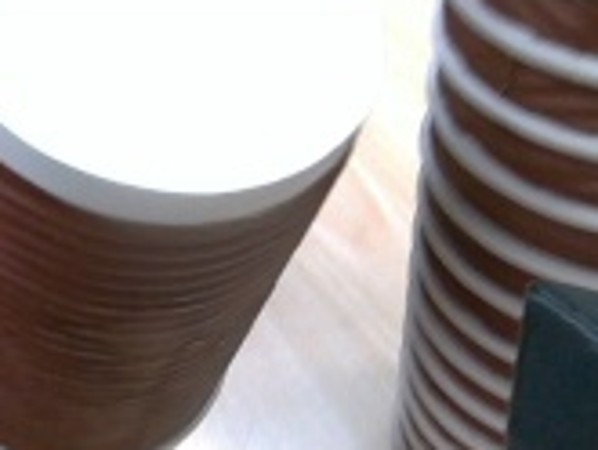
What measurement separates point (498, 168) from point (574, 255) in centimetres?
2.2

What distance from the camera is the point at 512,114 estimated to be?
0.471 feet

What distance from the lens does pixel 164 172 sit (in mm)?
92

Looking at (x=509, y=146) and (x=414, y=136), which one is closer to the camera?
(x=509, y=146)

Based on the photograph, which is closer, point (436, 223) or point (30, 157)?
point (30, 157)

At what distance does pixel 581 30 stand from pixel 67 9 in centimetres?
7.7

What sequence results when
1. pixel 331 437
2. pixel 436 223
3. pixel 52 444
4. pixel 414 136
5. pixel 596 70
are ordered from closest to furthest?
pixel 596 70 < pixel 52 444 < pixel 436 223 < pixel 331 437 < pixel 414 136

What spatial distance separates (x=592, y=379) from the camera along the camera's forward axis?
9.1 centimetres

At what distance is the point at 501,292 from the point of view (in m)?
0.18

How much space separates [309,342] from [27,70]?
229 millimetres

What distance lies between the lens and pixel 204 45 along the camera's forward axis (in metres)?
0.10

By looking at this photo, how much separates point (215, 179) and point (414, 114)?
12.83 inches

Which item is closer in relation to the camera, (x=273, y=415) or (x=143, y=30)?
(x=143, y=30)

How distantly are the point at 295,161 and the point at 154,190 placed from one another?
1.9 centimetres

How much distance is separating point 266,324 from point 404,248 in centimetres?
7.0

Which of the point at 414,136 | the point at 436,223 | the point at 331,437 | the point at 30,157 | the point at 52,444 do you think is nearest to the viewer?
the point at 30,157

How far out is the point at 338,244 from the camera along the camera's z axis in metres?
0.35

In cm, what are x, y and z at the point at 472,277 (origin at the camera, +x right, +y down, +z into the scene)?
(3.7, 1.2, 18.0)

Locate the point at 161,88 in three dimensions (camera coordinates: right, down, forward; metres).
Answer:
(-0.018, -0.017, 0.100)

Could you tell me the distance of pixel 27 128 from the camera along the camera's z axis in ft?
0.29

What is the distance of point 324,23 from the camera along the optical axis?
0.11 m

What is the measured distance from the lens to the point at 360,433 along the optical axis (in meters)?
0.28

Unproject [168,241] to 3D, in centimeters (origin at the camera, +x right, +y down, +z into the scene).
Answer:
(-1.7, 0.2, 9.9)
